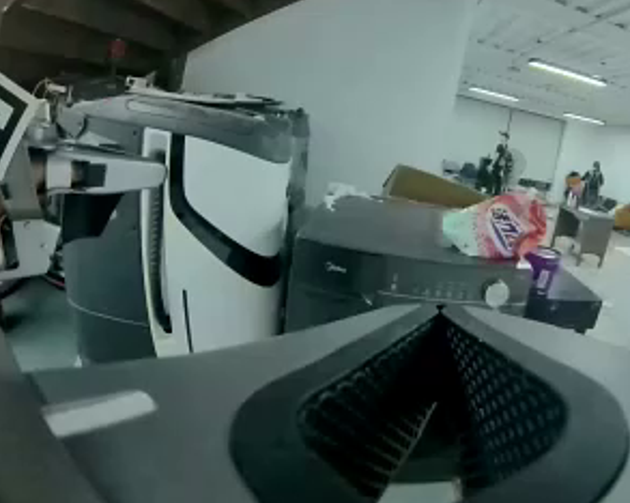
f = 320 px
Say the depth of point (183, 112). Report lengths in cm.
85.2 cm

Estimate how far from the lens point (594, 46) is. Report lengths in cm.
212.0 cm

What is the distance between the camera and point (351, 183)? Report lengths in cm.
212.0 cm

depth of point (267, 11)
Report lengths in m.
1.719 m

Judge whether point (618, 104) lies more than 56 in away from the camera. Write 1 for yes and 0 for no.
1

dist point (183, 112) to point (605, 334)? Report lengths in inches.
134.7 in

